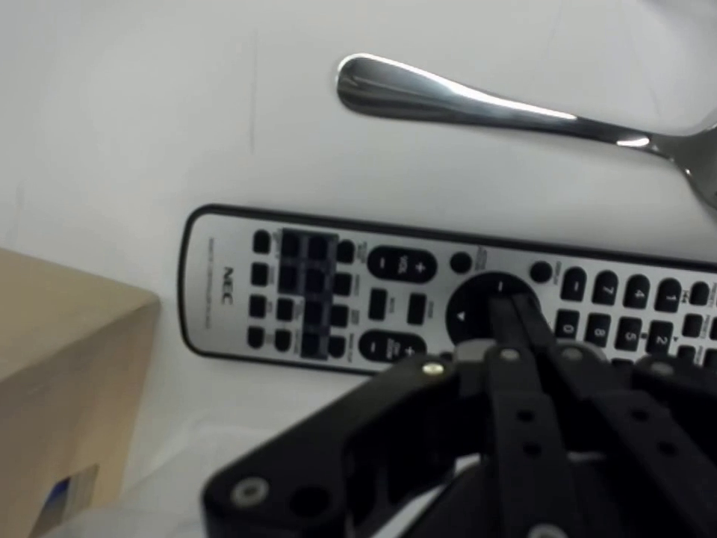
what's the gap in depth from pixel (19, 485) to pixel (267, 65)
=> Roughly 3.5 centimeters.
What's the distance to pixel (285, 49) from the camera position?
=> Roughly 17.3 centimeters.
Which is closer to the camera if you compare pixel (288, 231) and pixel (525, 443)?
=> Pixel (525, 443).
What depth does the camera see pixel (131, 420) at?
=> Roughly 19.9 centimeters.
What's the spatial distance between pixel (19, 485) and pixel (267, 65)?
=> Roughly 13.2 centimeters.
How far from the camera would you say pixel (63, 435) is?
=> Roughly 15.4 centimeters.
